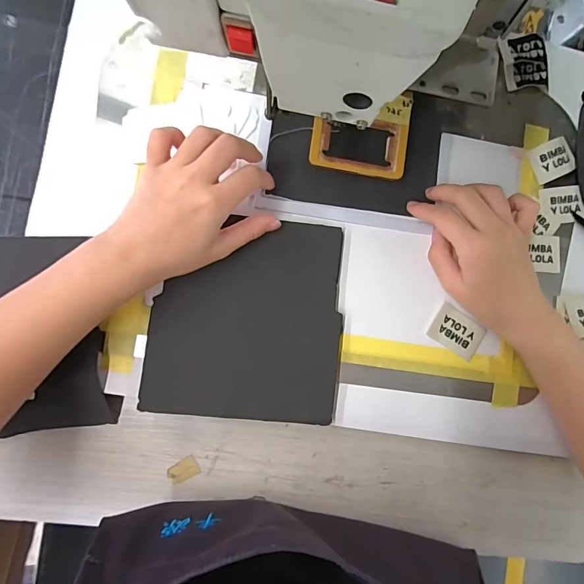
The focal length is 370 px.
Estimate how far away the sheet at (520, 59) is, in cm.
35.1
